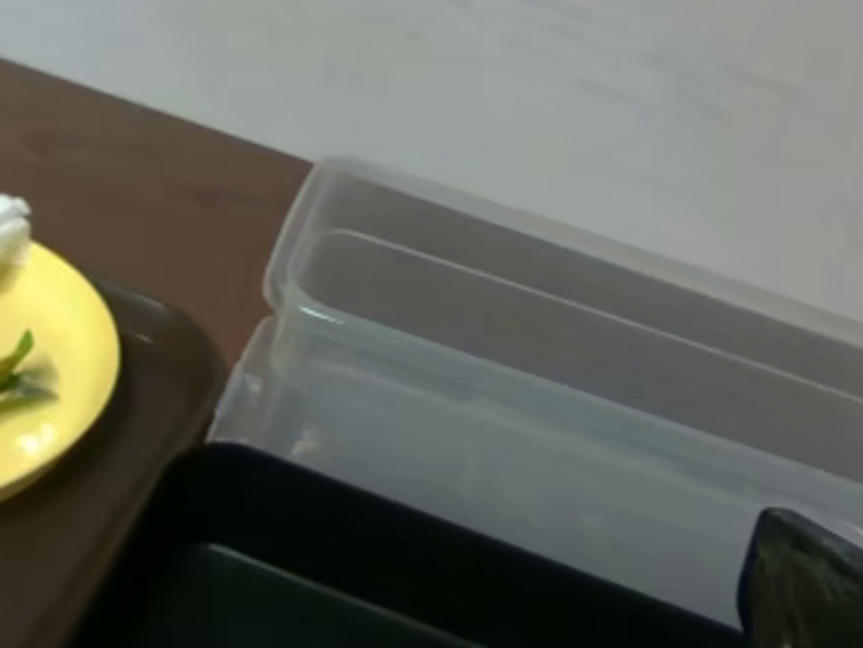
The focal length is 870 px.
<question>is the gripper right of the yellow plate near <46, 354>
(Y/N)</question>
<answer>Y</answer>
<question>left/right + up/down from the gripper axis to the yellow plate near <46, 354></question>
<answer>left: 4.4in, down: 4.5in</answer>
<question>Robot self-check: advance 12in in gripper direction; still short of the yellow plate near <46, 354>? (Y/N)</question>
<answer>N</answer>
